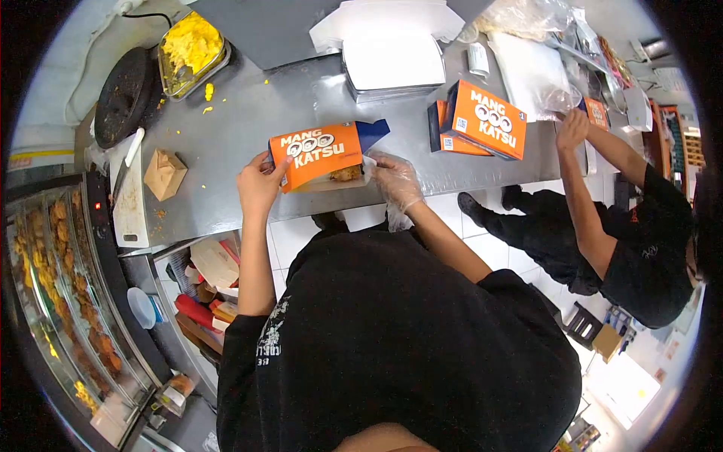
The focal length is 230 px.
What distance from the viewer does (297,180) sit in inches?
15.22

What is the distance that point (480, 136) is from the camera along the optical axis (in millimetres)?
362

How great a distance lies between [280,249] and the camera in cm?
144.8

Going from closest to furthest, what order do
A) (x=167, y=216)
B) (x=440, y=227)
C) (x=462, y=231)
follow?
(x=440, y=227) < (x=167, y=216) < (x=462, y=231)

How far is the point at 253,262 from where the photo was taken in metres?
0.344

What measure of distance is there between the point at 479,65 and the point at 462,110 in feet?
0.746

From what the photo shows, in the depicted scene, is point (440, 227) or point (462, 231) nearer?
point (440, 227)

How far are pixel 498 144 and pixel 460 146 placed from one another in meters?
0.083

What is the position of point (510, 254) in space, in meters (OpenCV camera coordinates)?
(1.129, 0.217, 1.454)

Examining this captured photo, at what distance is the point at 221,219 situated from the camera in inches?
19.93

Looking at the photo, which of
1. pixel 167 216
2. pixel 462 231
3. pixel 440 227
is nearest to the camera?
pixel 440 227

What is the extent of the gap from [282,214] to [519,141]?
1.760 feet

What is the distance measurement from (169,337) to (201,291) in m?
0.625

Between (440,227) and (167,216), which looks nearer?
(440,227)

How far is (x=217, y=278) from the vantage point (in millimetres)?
974

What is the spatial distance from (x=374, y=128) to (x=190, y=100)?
19.72 inches

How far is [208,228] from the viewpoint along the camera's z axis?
0.496m

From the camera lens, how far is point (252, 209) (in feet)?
1.121

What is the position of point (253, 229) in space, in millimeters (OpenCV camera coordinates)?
(-169, 7, 343)

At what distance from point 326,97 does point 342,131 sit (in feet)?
0.493

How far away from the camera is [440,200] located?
56.07 inches

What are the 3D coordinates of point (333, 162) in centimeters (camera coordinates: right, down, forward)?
(-4.2, -10.2, 36.7)
